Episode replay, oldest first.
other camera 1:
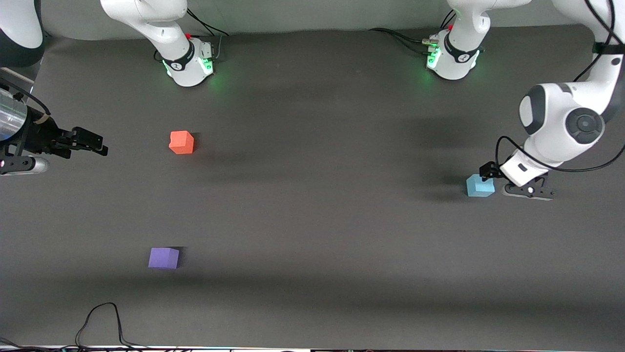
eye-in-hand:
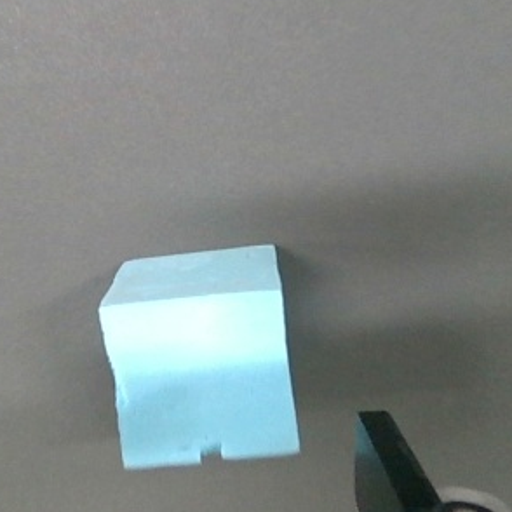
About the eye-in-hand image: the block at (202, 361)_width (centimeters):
5.7
